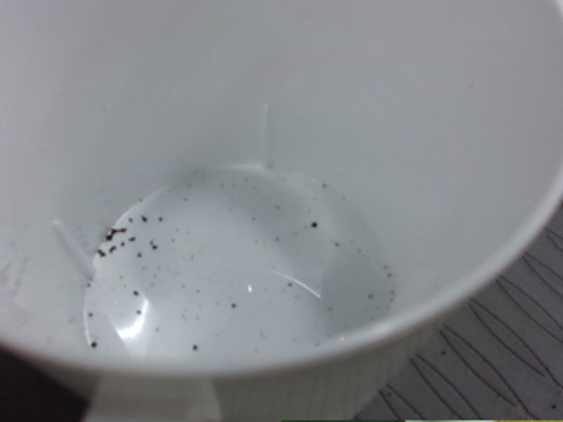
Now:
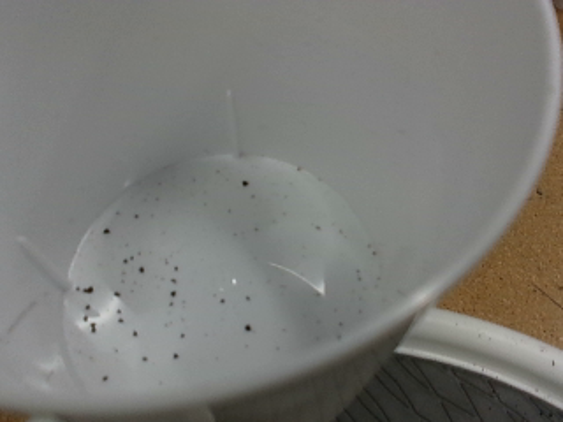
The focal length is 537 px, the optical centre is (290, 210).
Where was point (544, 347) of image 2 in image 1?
out of view
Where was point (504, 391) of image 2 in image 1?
out of view
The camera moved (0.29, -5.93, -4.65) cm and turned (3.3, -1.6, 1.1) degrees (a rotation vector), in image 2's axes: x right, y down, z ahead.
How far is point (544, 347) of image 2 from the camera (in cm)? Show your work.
Match in image 1: out of view, so can't triangulate
Depth ≈ 18.5 cm
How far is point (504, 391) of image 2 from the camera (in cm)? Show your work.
Match in image 1: out of view, so can't triangulate
Depth ≈ 18.7 cm
